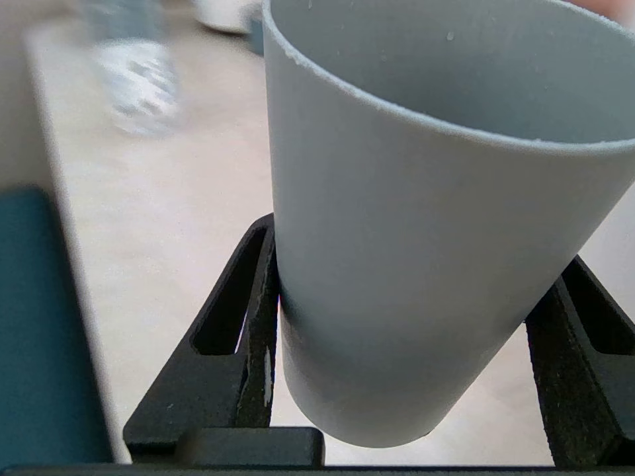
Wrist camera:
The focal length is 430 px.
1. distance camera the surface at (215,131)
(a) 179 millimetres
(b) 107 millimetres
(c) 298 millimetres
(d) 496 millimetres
(d) 496 millimetres
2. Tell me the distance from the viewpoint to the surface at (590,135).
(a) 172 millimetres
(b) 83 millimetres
(b) 83 millimetres
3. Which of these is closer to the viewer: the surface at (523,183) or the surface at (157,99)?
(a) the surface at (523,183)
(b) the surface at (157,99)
(a) the surface at (523,183)
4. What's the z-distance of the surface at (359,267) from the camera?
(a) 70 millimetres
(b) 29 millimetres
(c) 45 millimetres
(a) 70 millimetres
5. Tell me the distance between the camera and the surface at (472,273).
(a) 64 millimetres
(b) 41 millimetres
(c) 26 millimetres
(a) 64 millimetres
